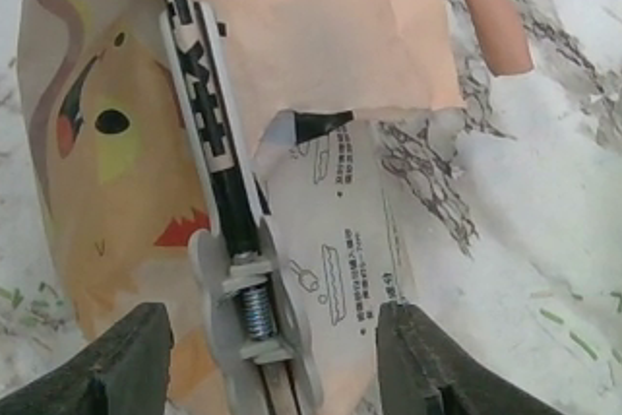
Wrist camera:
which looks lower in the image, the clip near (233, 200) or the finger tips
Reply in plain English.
In the image, the finger tips appear lower than the clip near (233, 200).

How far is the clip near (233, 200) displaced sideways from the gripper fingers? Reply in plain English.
The left/right displacement of the clip near (233, 200) relative to the tool tip is 1.0 cm to the left.

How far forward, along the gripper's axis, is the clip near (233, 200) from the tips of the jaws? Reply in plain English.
The forward offset of the clip near (233, 200) from the gripper's fingertips along the gripper's pointing direction is 3.8 cm.

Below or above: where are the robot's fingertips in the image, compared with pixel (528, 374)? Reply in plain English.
In the image, the robot's fingertips are above pixel (528, 374).

